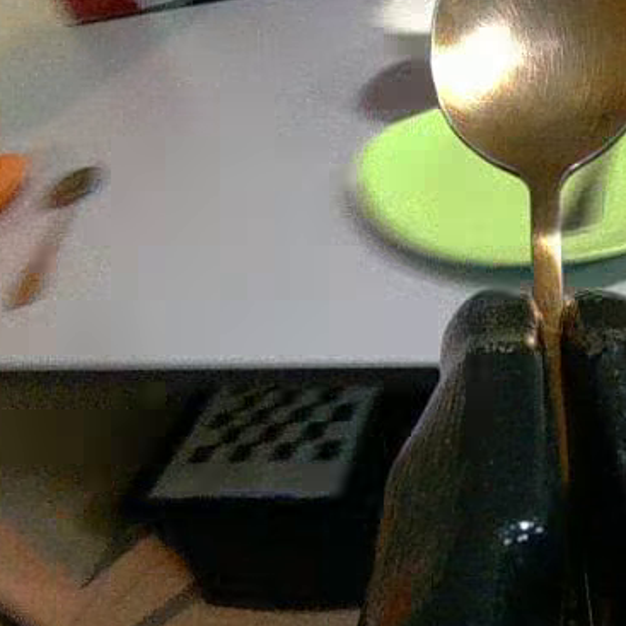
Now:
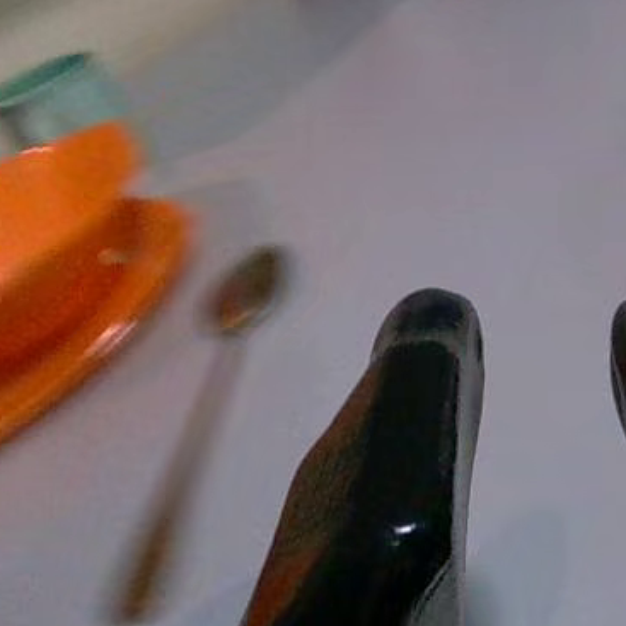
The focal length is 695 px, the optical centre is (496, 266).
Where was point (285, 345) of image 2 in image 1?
[96, 205]
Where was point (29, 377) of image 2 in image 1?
out of view
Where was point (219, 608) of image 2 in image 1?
[69, 293]
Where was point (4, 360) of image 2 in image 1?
out of view
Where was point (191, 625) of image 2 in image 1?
[55, 301]
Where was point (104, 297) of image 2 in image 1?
out of view
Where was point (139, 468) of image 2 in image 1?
[9, 268]
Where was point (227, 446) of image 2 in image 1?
[65, 247]
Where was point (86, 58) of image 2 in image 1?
out of view
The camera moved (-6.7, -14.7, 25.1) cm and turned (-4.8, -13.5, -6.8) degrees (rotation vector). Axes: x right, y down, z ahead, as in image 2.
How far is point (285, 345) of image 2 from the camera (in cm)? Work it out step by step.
In image 1: (96, 205)
Lens distortion: small
With the camera's turn undone = (96, 205) rotated by (4.8, 13.5, 6.8) degrees = (299, 120)
Disparity in y = 120 - 345 = -225 px
Pixels from centre = 120 - 266 = -146 px
Depth = (focal length * move down - pixels from centre * move ahead) / disparity = (695 * (-14.7) - (-146) * 25.1) / (-225) = (-10216.5 - (-3664.6)) / (-225) = -6551.9 / (-225) = 29.1 cm
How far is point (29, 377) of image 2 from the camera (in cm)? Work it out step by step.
In image 1: out of view, so can't triangulate
Estimated depth ~ 31.1 cm
